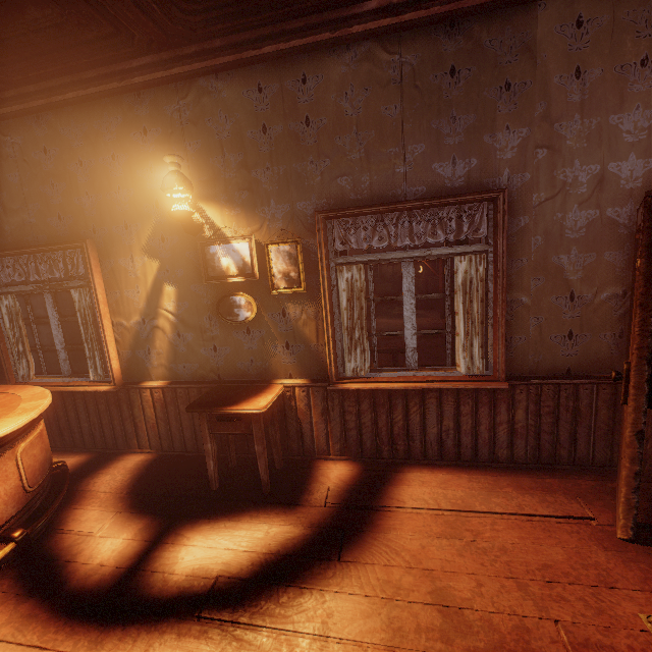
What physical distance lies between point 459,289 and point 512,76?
1657 mm

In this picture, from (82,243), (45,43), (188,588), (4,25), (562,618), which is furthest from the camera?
(82,243)

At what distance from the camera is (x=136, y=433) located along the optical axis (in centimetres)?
380

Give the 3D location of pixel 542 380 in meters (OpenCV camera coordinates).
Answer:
(1.89, 0.47, 2.84)

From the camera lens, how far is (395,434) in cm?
319

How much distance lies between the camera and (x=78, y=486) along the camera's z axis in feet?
10.8

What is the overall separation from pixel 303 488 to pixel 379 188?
2.77 meters

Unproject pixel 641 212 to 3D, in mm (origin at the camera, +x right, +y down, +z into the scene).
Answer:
(1949, -702, 2016)

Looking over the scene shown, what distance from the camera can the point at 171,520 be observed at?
2.72 m

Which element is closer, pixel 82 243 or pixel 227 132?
pixel 227 132

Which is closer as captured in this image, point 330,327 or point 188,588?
point 188,588

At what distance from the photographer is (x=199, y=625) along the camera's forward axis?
188 centimetres

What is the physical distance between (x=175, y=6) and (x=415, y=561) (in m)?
4.29

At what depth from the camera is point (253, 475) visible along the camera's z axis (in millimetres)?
3236

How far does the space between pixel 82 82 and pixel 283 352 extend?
3212 mm

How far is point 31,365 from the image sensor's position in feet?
12.8

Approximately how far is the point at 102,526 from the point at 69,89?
4026 millimetres

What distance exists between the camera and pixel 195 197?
10.4 ft

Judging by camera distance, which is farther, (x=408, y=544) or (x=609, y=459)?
(x=609, y=459)

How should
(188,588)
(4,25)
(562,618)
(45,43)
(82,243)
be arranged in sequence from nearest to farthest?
(562,618)
(188,588)
(4,25)
(45,43)
(82,243)

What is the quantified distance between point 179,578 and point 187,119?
3731 millimetres

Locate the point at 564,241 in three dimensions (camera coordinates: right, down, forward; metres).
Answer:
(1.94, -0.68, 2.65)

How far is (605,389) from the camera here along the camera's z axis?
2758 mm
